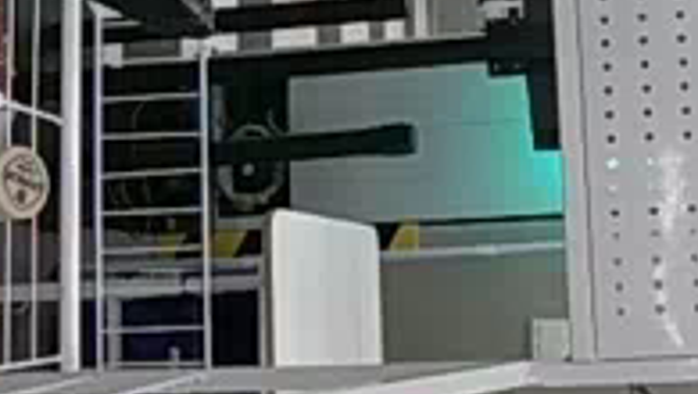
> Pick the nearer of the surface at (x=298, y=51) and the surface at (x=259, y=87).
surface at (x=298, y=51)
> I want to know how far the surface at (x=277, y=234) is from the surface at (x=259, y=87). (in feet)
4
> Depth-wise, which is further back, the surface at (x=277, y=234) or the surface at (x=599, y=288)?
surface at (x=277, y=234)
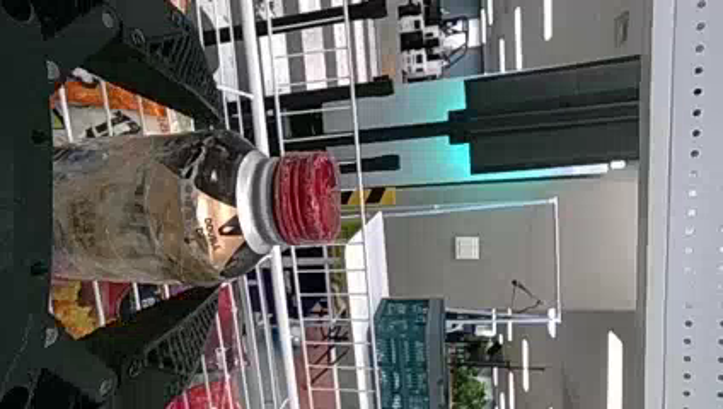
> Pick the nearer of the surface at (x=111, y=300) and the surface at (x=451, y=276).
surface at (x=111, y=300)
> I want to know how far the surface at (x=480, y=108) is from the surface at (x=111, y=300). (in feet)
4
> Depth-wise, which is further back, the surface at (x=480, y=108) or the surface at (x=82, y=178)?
surface at (x=480, y=108)
